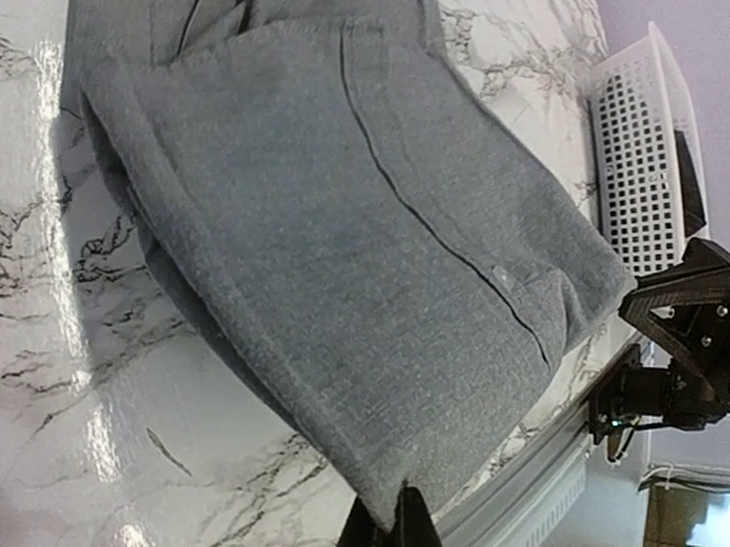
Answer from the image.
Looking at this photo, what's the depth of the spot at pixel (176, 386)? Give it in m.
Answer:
Looking through the camera, the spot at pixel (176, 386) is about 0.182m away.
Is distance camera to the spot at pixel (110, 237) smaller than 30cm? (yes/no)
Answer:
yes
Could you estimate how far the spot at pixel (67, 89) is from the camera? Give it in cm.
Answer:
Along the camera's viewing axis, the spot at pixel (67, 89) is 15.1cm out.
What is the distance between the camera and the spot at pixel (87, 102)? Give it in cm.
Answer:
Seen from the camera, the spot at pixel (87, 102) lies at a depth of 14.6cm.
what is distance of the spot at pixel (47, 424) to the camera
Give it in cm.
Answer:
Looking through the camera, the spot at pixel (47, 424) is about 14.5cm away.
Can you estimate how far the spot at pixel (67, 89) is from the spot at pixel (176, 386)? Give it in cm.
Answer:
The distance of the spot at pixel (176, 386) from the spot at pixel (67, 89) is about 12.5cm.
